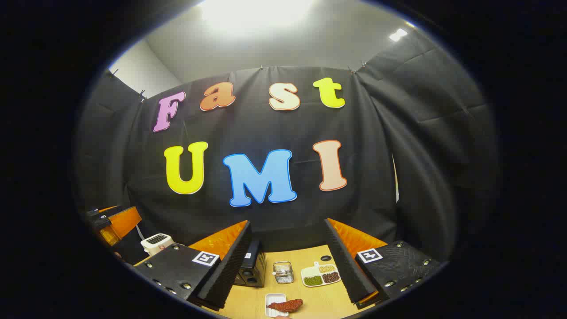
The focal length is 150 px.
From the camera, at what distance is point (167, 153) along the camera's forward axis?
63.3 cm

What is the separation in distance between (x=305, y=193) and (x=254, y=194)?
0.879 feet

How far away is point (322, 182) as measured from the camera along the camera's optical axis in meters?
0.74

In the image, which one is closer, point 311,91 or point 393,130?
point 393,130

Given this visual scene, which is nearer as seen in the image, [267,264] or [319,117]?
[267,264]

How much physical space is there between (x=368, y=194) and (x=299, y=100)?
2.485 ft

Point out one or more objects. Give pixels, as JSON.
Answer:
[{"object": "wooden table", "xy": [319, 301]}, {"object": "small white tray", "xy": [270, 300]}]

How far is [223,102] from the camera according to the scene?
2.373 feet

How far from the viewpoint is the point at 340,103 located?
79.6cm

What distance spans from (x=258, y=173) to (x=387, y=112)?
874 mm

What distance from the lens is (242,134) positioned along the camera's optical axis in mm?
721

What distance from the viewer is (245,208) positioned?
68.7cm

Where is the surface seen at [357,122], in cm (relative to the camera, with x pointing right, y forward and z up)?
(46.5, 77.6, 29.0)

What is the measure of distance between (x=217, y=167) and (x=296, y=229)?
0.57 metres

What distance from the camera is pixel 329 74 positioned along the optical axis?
840 mm

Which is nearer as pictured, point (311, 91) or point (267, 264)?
point (267, 264)

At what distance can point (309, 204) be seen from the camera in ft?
2.35

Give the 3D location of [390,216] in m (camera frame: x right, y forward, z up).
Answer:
(0.654, 0.631, -0.378)
